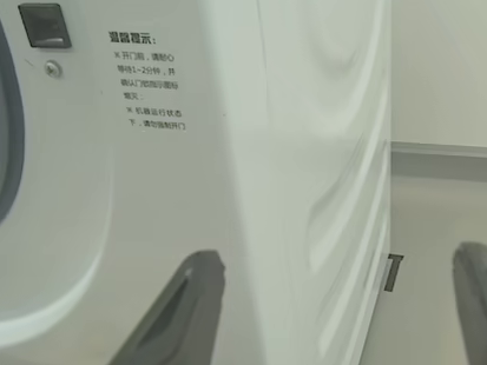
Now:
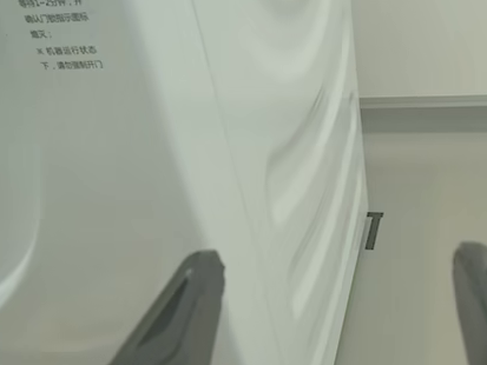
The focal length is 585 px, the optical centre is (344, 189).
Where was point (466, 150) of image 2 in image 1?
out of view
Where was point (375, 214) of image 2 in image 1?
[396, 257]
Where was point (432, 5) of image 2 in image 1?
[466, 60]
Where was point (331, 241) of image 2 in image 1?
[356, 284]
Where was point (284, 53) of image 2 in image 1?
[333, 109]
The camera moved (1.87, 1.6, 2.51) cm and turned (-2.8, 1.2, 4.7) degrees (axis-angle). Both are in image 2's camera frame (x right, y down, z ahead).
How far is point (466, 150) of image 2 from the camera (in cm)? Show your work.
Same point in image 1: out of view, so can't triangulate
Depth ~ 92.9 cm
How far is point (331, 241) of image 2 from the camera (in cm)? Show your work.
Same point in image 1: (356, 284)
Lens distortion: small
Corrected for the turn = (356, 284) rotated by (2.8, -1.2, -4.7) degrees = (350, 254)
Shift in x = 350 - 331 = 19 px
Pixels from centre = 350 - 344 = 6 px
Depth = (focal length * move right - pixels from centre * move ahead) / shift = (585 * 1.87 - 6 * 2.51) / 19 = (1093.95 - 15.06) / 19 = 1078.89 / 19 = 56.8 cm
